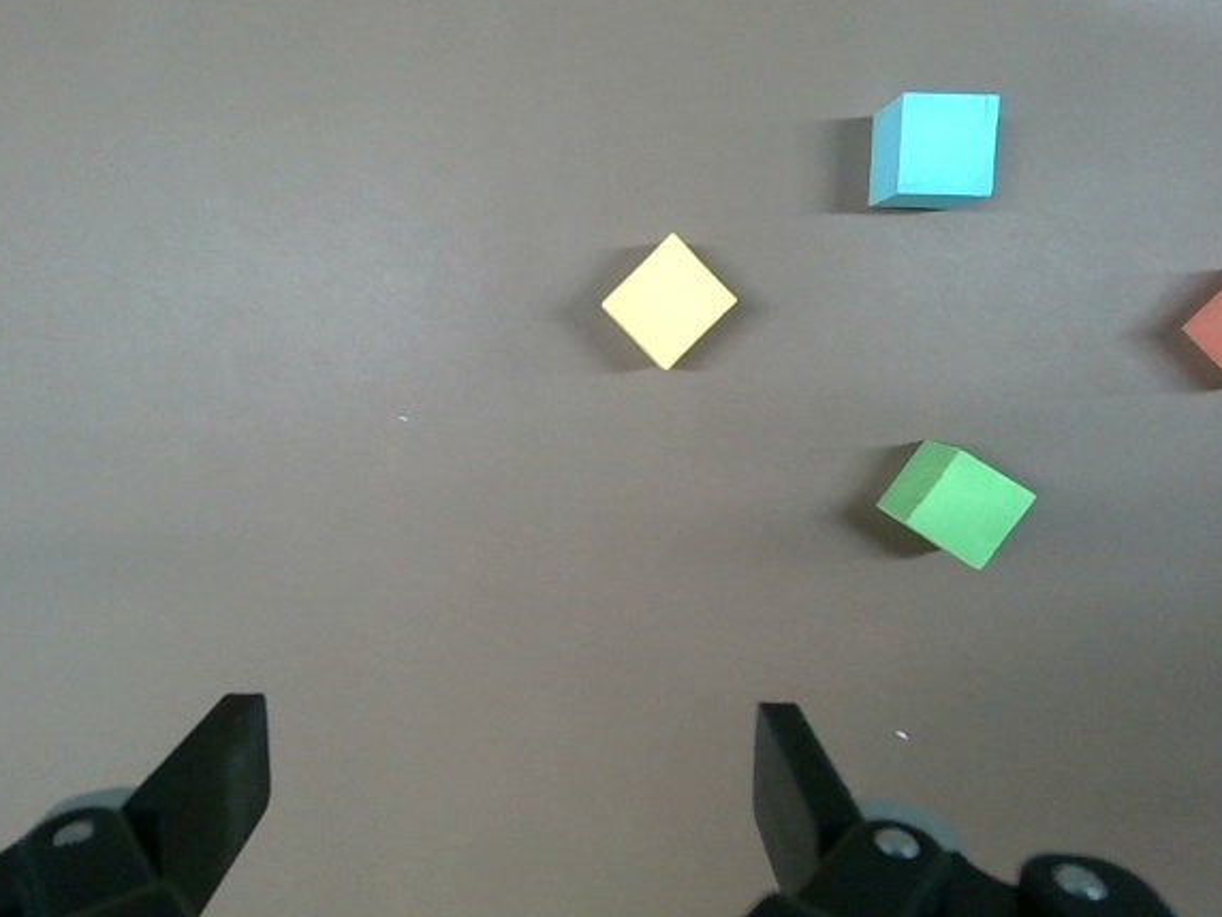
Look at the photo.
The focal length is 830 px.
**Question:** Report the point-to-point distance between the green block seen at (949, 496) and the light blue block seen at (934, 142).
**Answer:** 22.3cm

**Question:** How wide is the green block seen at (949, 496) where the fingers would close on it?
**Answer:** 7.7cm

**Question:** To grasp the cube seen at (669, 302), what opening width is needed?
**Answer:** 6.3cm

